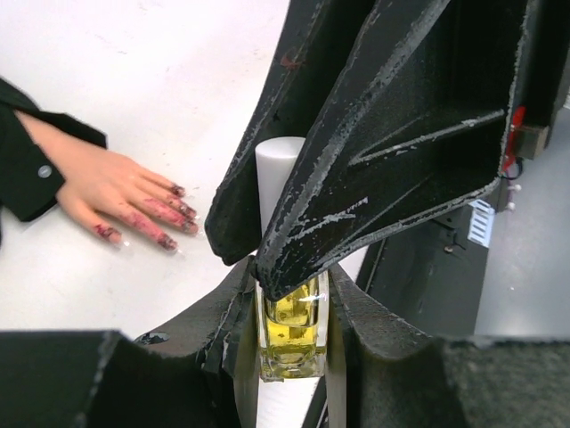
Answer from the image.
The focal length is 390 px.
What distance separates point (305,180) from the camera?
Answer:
Roughly 3.6 inches from the viewpoint.
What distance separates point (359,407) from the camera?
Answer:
Roughly 2.7 inches from the viewpoint.
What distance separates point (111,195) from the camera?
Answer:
Roughly 16.0 inches from the viewpoint.
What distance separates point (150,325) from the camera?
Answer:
Roughly 15.1 inches from the viewpoint.
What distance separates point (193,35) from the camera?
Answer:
Roughly 22.9 inches from the viewpoint.
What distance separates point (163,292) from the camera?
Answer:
Roughly 15.8 inches from the viewpoint.
